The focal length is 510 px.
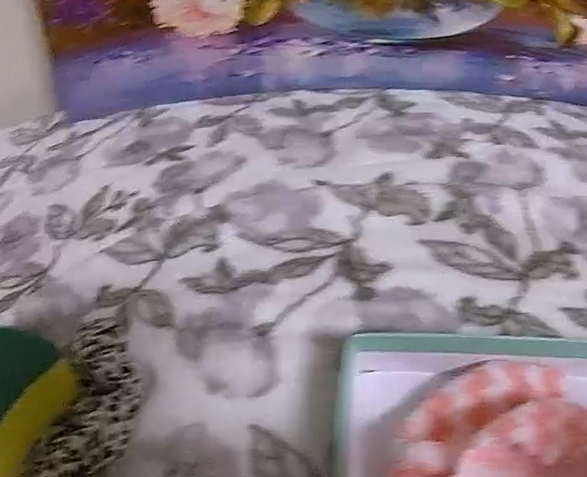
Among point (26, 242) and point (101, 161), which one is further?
point (101, 161)

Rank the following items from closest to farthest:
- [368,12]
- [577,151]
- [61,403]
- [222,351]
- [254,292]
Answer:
1. [61,403]
2. [222,351]
3. [254,292]
4. [577,151]
5. [368,12]

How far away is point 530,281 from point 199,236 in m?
0.202

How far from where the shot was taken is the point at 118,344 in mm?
236

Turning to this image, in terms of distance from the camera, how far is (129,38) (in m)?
0.417

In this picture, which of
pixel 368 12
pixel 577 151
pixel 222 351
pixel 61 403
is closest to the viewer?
pixel 61 403

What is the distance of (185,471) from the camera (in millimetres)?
216

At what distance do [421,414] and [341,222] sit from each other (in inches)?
5.53

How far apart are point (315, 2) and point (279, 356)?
0.291 m

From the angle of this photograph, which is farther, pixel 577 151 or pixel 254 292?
pixel 577 151

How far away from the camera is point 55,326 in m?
0.289

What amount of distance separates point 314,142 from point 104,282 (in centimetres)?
17.8

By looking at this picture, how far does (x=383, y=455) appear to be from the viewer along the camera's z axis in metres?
0.205

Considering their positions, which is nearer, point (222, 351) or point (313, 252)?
point (222, 351)

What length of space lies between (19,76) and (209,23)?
0.248 m

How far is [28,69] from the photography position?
491 mm

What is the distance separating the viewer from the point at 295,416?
229 millimetres

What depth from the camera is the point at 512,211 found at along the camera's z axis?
308 mm

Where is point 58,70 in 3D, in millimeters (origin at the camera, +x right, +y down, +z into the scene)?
(-225, -173, 436)

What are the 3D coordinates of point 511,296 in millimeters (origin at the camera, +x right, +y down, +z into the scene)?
(120, 29, 262)

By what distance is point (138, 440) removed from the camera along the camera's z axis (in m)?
0.231

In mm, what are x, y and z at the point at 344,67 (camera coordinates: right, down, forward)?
(38, -149, 421)

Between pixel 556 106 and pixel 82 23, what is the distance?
422mm
